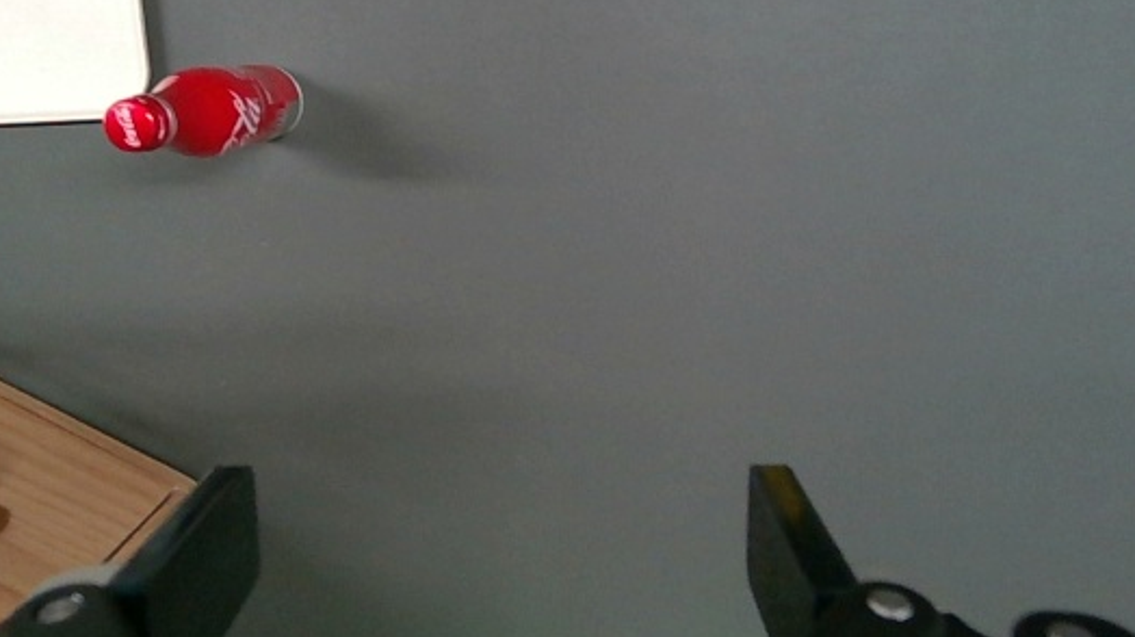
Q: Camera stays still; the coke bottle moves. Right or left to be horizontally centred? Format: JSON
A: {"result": "right"}
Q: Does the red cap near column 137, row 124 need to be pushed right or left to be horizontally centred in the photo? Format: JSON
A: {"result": "right"}
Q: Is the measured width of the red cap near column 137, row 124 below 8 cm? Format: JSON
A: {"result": true}
